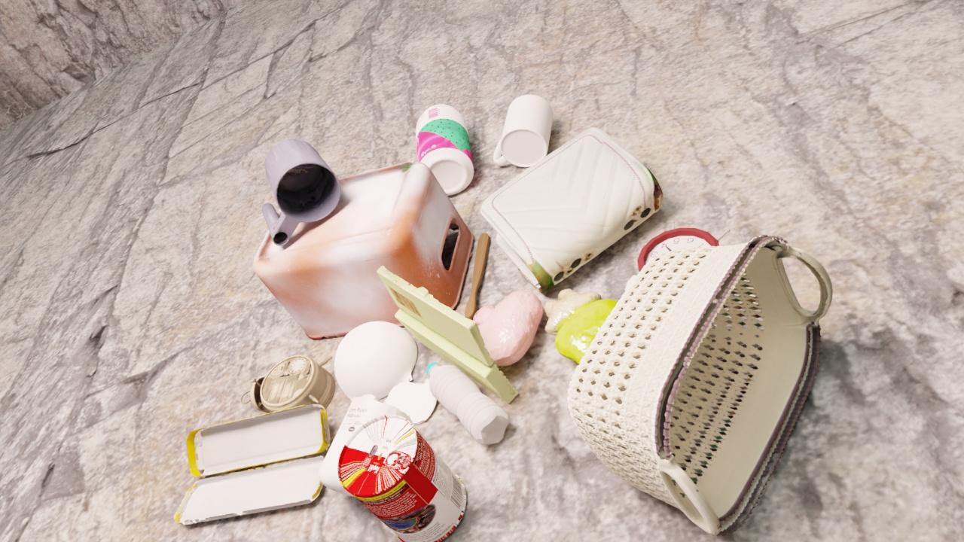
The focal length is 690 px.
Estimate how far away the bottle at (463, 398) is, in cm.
78.5
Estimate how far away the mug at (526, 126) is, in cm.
109.5
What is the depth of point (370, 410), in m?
0.745
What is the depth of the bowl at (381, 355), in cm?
89.4
